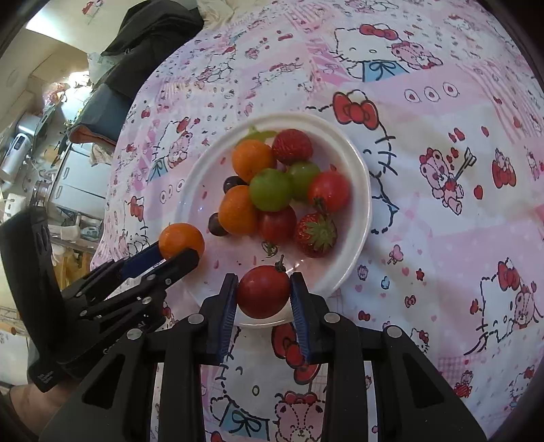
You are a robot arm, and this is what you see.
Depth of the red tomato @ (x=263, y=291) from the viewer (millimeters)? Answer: 110
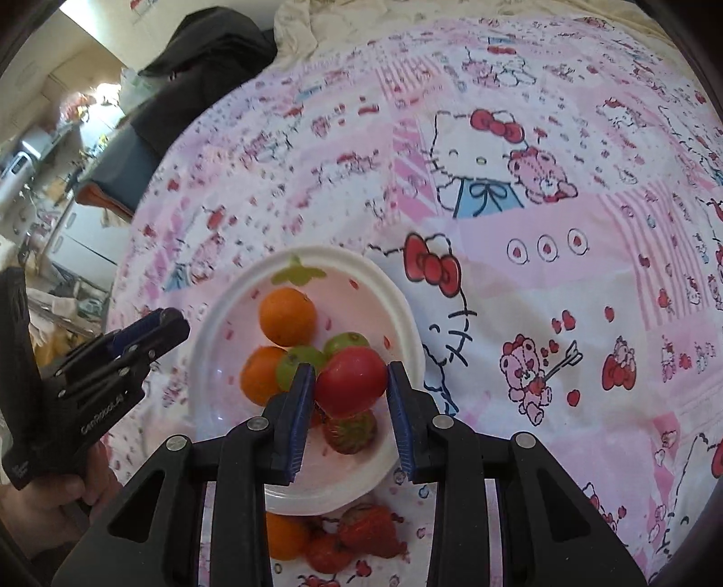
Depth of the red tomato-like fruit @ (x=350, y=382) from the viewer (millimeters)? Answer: 112
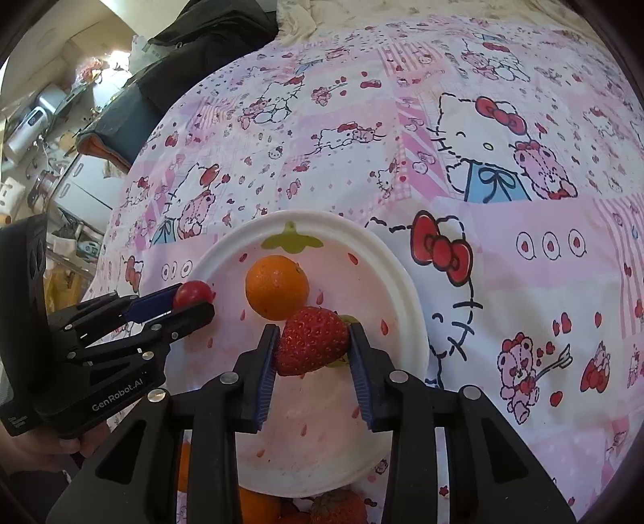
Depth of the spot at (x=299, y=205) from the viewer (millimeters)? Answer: 193
